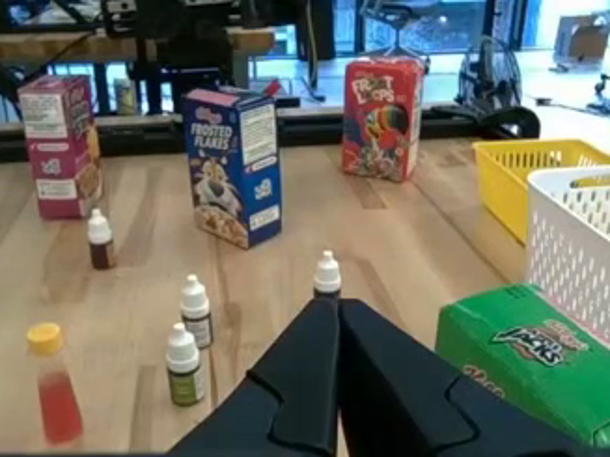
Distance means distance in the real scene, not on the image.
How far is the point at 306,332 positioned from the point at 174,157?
26.11 inches

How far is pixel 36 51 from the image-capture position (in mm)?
1621

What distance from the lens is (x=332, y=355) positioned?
8.1 cm

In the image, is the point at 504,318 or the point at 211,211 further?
the point at 211,211

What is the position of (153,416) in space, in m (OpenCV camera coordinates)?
(-0.083, 0.103, 0.331)

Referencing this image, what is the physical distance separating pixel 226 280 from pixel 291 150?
322 millimetres

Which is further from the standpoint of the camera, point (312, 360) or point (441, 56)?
point (441, 56)

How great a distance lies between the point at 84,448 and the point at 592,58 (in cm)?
548.7

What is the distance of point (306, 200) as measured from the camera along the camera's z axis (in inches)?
23.73

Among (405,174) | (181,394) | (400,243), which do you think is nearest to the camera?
(181,394)

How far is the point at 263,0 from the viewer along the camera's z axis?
54.0 centimetres

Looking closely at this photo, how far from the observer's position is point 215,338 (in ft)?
1.305

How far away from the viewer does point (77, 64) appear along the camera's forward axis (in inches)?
65.24

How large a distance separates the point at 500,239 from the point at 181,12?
335mm

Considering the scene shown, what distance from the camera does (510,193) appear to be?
1.691 ft

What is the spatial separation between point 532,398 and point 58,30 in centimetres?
180.5

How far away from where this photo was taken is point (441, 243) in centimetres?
52.2

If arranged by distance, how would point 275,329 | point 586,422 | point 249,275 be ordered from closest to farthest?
point 586,422
point 275,329
point 249,275

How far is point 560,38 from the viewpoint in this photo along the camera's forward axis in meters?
4.960

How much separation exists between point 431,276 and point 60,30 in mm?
1570

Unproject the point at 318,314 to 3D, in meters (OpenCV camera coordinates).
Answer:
(0.002, 0.014, 0.097)

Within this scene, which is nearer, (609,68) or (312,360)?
(312,360)

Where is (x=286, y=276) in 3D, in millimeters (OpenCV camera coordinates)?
(-15, 37, 468)
